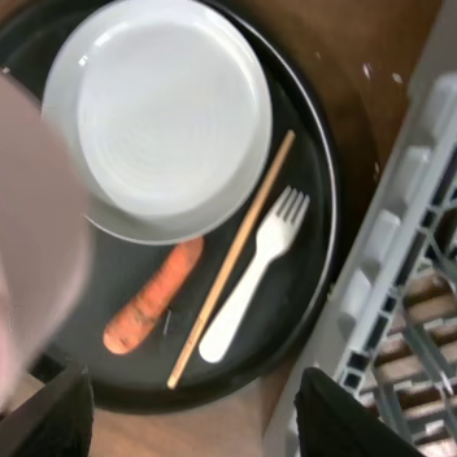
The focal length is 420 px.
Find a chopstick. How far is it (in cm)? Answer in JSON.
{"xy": [248, 222], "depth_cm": 33.2}
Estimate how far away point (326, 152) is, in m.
0.298
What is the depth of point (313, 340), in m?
0.311
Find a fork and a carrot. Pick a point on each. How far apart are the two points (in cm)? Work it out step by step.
Fork: at (279, 226), depth ≈ 32.1 cm
Carrot: at (130, 326), depth ≈ 34.9 cm
Gap in the image plane ≈ 14.3 cm
Depth gap = 34.9 − 32.1 = 2.8 cm
Distance = √(gap in the image plane² + depth gap²) = √(14.3² + 2.8²) = 14.6 cm
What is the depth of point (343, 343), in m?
0.243
